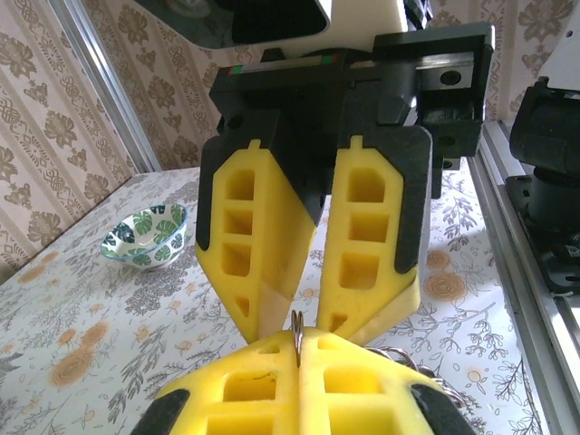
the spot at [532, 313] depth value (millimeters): 311
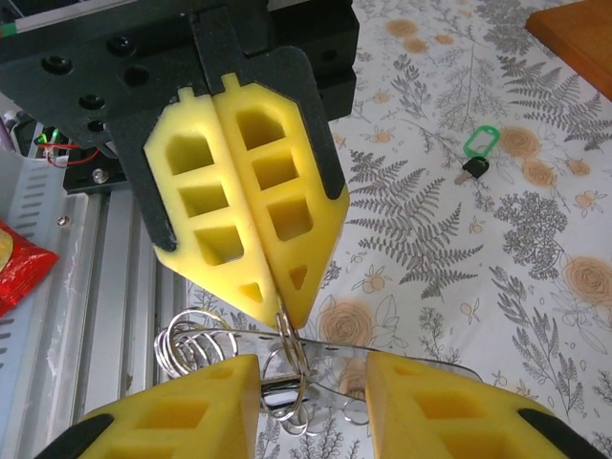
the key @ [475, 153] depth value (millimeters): 351
